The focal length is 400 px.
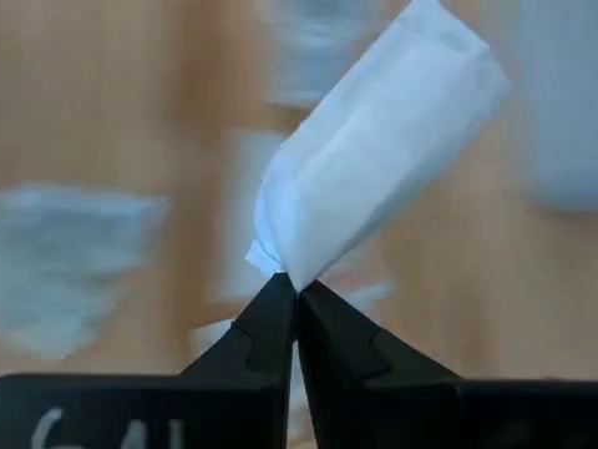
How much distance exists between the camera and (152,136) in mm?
191

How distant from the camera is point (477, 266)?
0.264 metres

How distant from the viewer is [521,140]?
296mm

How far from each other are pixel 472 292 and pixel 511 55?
176 mm

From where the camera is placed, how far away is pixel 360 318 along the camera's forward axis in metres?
0.081

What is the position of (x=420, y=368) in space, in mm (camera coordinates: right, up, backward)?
(18, -22, -63)

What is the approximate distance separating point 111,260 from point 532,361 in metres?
0.261

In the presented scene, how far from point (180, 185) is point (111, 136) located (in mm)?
39

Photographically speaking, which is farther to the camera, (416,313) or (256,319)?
(416,313)

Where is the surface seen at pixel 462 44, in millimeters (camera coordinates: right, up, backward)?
(41, 46, -106)

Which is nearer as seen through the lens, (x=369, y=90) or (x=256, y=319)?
(x=256, y=319)

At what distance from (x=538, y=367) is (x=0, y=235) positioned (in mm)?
312

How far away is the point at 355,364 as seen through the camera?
0.064 meters

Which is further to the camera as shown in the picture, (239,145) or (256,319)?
(239,145)

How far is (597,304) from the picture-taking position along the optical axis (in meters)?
0.303

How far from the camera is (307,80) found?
23.4cm

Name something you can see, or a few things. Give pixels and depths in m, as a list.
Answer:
- white packet [366,155]: 0.103 m

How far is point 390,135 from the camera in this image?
0.103m
